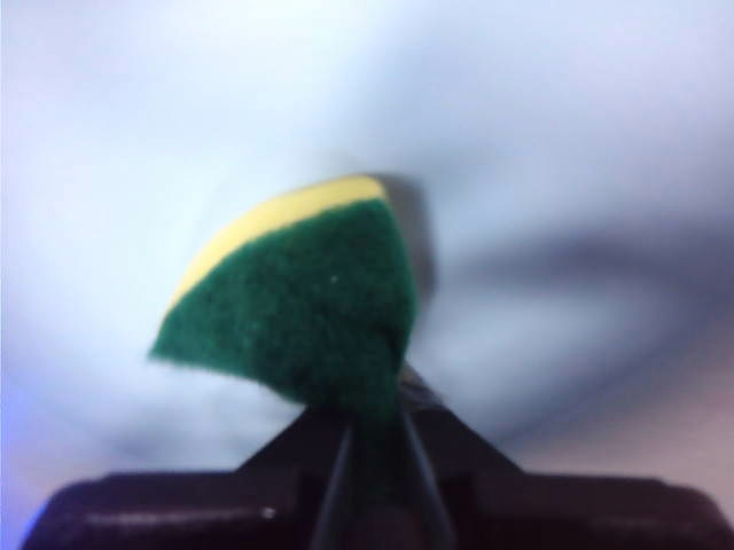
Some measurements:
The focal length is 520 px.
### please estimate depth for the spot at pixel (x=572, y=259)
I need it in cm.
15.6

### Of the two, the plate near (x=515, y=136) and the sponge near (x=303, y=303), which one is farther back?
plate

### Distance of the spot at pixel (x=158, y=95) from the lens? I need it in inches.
5.6

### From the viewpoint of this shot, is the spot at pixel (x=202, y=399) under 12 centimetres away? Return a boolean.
false

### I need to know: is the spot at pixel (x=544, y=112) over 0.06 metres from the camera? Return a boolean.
true

